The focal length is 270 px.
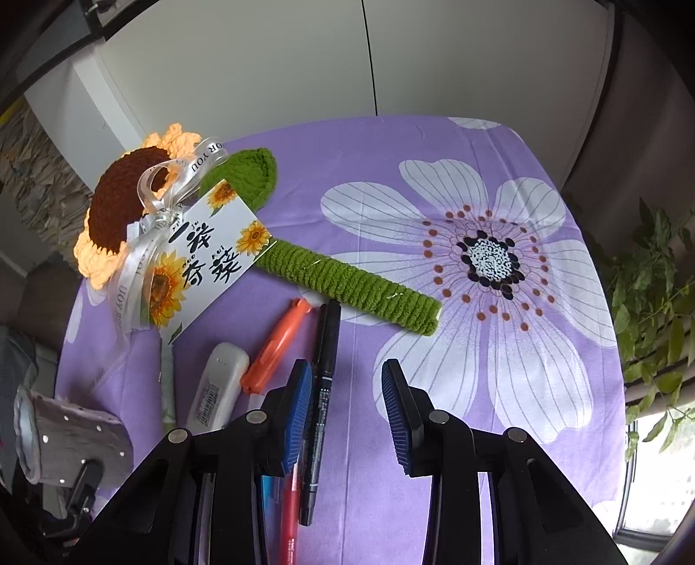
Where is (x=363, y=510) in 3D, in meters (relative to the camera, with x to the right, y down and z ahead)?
(0.010, 0.117, 0.114)

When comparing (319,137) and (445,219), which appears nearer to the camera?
(445,219)

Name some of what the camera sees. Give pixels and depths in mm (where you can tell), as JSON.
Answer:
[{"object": "green pen", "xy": [167, 383], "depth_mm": 155}, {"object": "orange highlighter", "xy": [277, 343], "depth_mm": 153}, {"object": "leafy plant", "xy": [652, 283]}, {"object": "crocheted sunflower", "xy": [125, 209], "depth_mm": 182}, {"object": "white correction tape", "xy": [216, 387], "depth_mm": 138}, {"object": "green stem", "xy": [348, 283], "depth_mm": 152}]

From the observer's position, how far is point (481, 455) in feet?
0.205

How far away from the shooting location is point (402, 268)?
175 mm

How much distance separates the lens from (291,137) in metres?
0.267

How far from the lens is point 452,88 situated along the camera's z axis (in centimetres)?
36.8

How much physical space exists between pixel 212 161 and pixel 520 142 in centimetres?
33.1

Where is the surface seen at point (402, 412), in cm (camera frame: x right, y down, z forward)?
(2.0, 4.1, 8.7)

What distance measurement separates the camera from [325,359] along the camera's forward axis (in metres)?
0.148

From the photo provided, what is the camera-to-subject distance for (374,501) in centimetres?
11.5

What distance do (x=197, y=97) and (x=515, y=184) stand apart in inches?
22.58

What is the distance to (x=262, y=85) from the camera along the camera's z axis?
373mm

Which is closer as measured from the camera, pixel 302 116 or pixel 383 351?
pixel 383 351

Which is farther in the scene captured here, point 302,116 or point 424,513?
point 302,116

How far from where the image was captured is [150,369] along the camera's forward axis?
0.167 meters

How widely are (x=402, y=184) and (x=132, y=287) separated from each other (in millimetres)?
229

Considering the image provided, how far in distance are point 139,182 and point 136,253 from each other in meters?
0.066
